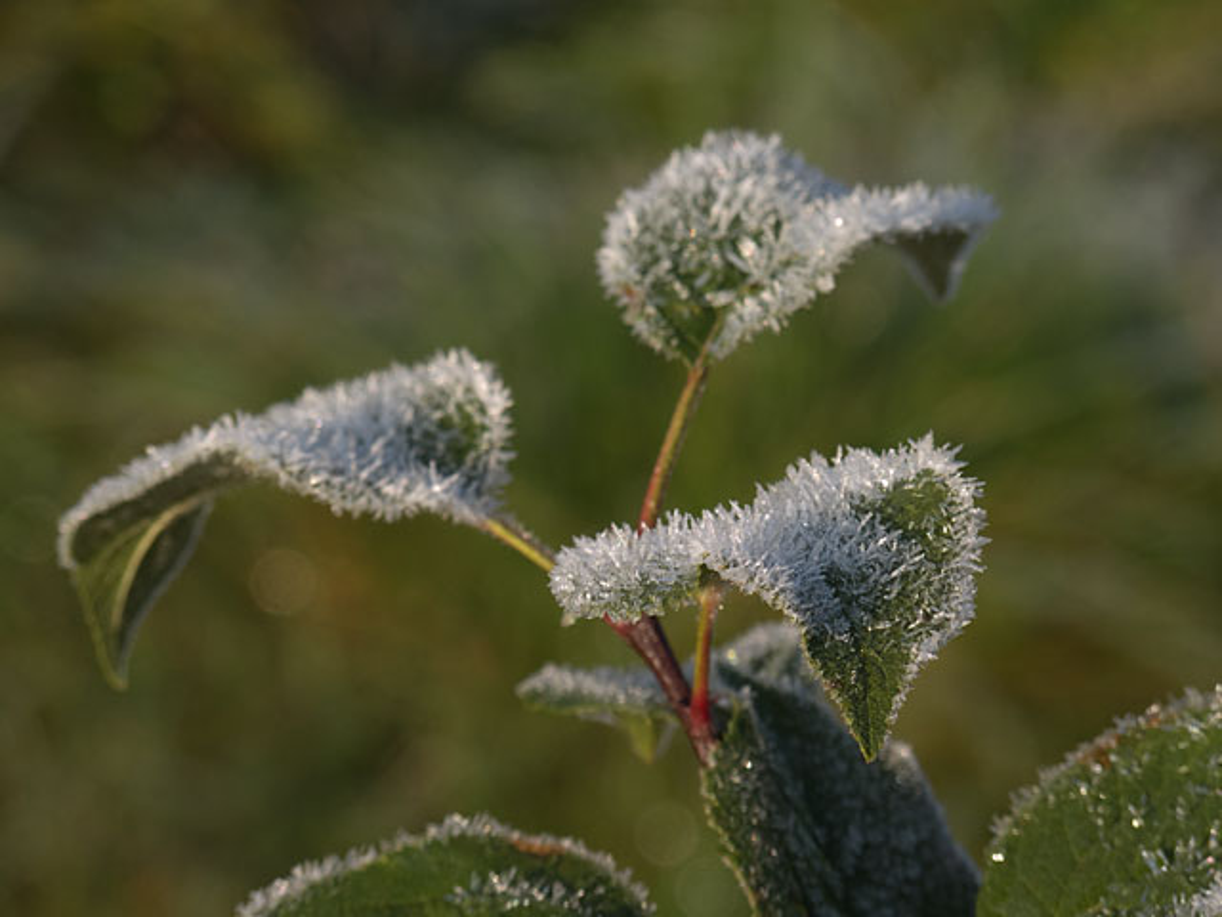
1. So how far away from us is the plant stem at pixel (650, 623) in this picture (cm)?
13.8 centimeters
